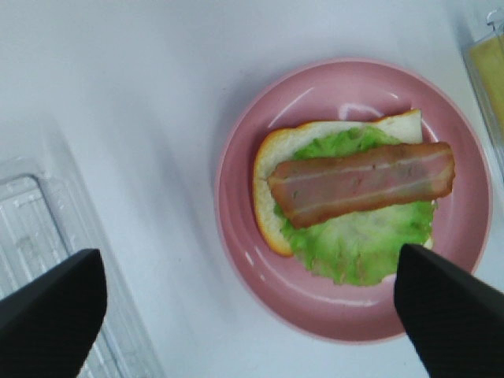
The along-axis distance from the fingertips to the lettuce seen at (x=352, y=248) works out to 5.5 inches.
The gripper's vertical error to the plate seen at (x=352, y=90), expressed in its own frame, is 1.0 inches up.
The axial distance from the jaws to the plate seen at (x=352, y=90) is 7.9 inches.
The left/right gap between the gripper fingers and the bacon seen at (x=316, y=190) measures 1.9 inches to the right.
